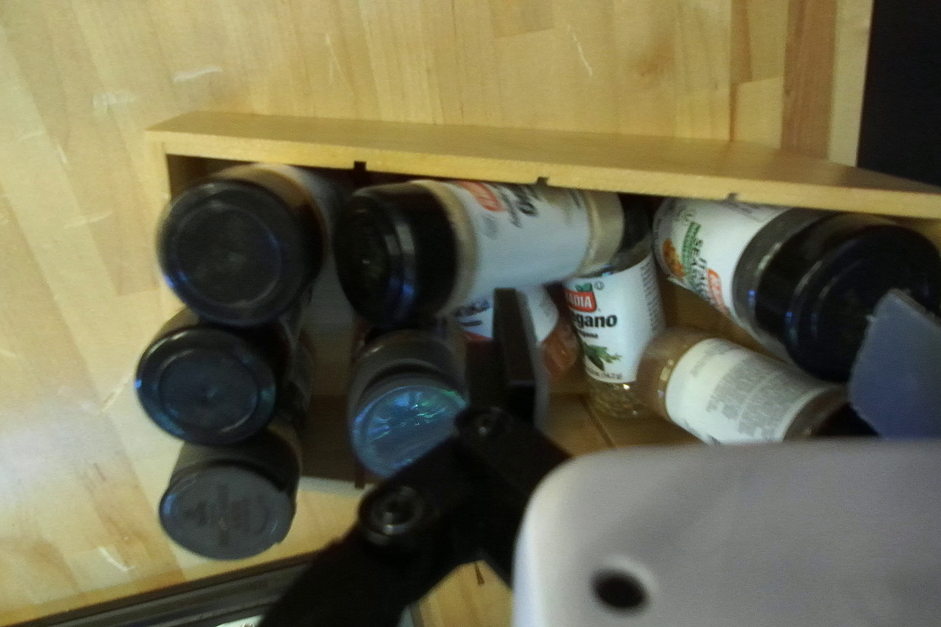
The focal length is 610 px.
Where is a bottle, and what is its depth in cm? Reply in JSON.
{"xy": [793, 269], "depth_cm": 19.5}
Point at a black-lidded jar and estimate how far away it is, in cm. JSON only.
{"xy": [243, 238], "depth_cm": 17.1}
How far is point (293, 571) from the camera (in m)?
0.36
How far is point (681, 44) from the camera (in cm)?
28.6
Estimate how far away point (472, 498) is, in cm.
11.0
